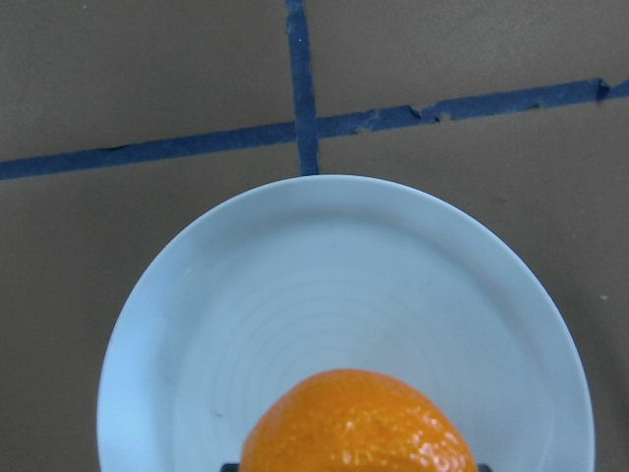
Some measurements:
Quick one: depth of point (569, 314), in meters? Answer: 0.179 m
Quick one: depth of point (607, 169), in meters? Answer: 0.185 m
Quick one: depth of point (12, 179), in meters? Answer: 0.231 m
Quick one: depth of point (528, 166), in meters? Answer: 0.190 m
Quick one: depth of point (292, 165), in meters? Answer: 0.207 m
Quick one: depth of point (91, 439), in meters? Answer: 0.206 m
